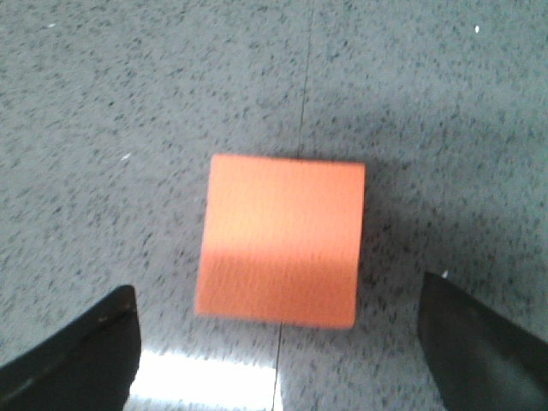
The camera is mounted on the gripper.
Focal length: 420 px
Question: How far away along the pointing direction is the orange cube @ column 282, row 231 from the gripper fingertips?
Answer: Close to 4.9 cm.

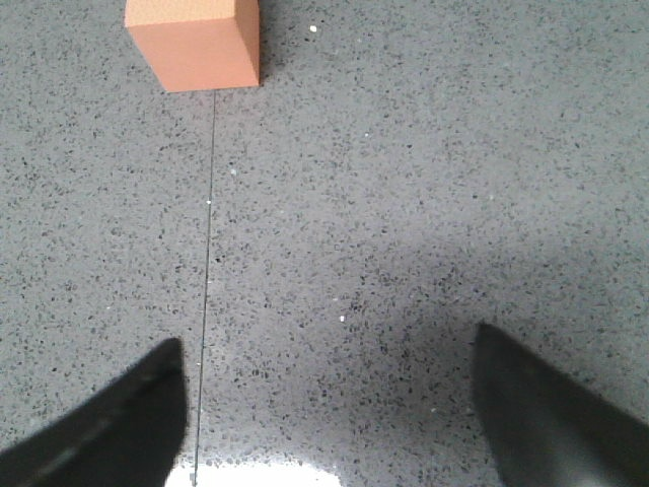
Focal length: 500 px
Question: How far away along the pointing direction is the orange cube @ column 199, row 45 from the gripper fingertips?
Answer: Close to 20.3 cm.

